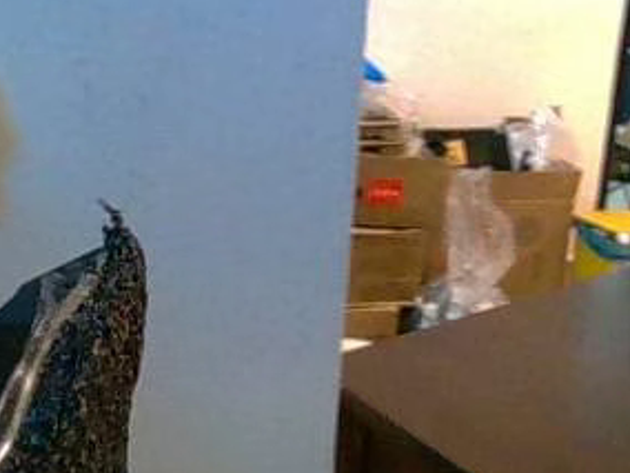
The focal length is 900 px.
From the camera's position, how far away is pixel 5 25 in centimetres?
40.0

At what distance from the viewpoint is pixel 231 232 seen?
46.4cm

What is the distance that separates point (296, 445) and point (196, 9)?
25.0cm

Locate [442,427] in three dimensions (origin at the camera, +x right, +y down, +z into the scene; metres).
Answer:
(0.084, 0.125, 0.604)

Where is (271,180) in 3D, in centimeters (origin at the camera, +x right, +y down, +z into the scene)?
(-2.2, -2.8, 46.0)

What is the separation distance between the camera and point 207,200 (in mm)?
455

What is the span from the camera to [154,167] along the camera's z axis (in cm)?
44.1

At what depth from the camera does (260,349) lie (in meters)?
0.49

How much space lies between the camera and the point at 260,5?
0.43 metres

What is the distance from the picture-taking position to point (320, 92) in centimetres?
45.1

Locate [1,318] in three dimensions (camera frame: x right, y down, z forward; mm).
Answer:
(-29, 8, 86)

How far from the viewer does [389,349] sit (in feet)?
2.38

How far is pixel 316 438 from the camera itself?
523 millimetres
